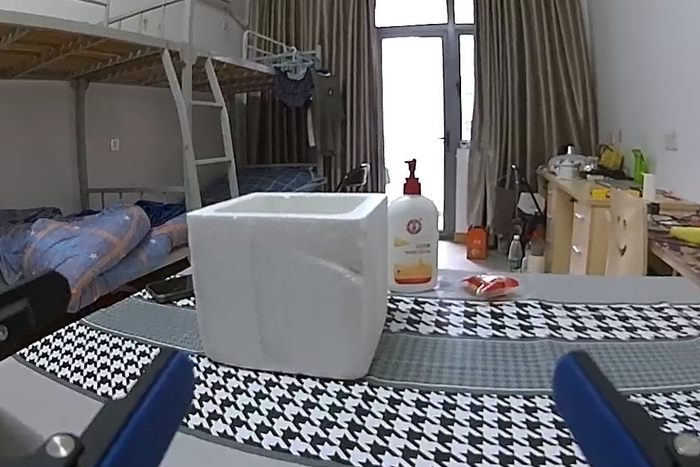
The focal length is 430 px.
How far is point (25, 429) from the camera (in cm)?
26.5
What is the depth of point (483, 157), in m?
3.67
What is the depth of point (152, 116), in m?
2.98
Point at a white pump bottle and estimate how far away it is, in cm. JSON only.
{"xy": [412, 235], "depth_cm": 61.6}
